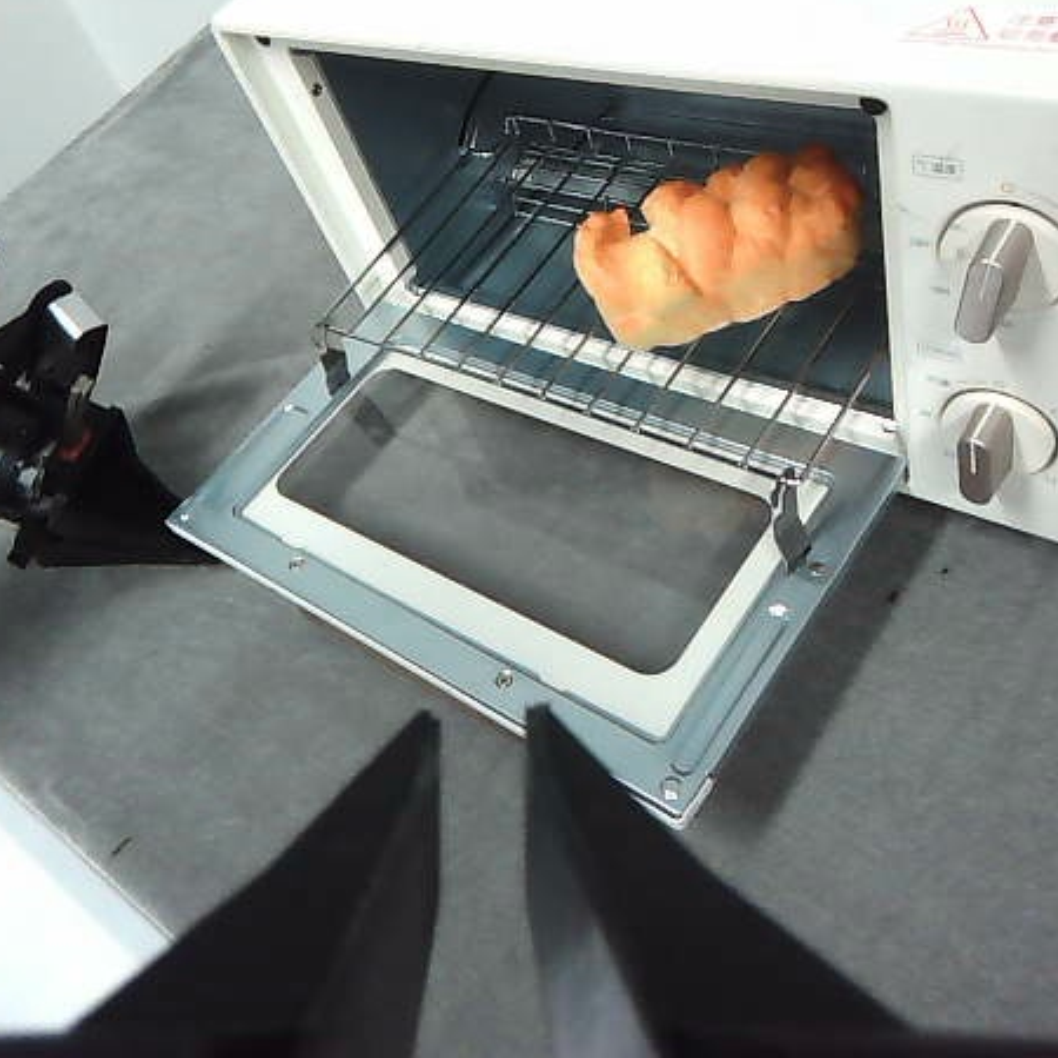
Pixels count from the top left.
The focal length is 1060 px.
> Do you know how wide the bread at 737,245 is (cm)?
It's about 5.2cm across.
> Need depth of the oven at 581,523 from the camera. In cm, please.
I'd say 48.3cm.
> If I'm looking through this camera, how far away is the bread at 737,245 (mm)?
384mm from the camera.
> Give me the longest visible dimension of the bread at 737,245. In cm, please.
About 10.0cm, I think.
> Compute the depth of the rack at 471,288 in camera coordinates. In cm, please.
The rack at 471,288 sits about 54.7cm away.
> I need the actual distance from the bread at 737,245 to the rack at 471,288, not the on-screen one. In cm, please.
That's roughly 19.1cm.
